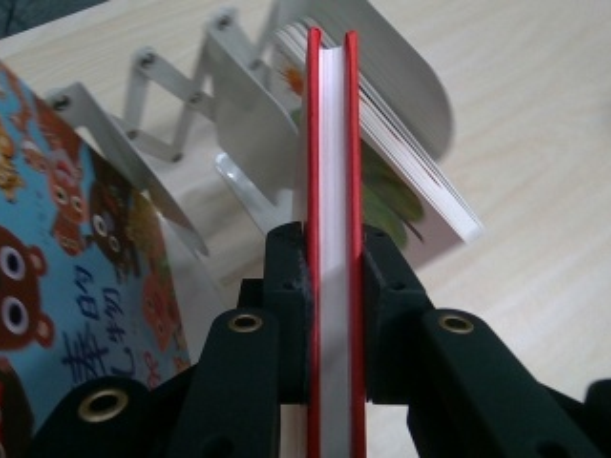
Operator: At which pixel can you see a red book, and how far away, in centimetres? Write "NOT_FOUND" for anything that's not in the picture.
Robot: (329,115), 10.7 centimetres
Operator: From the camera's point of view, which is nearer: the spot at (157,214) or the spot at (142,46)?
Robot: The spot at (157,214)
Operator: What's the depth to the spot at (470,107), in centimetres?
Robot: 42.9 centimetres
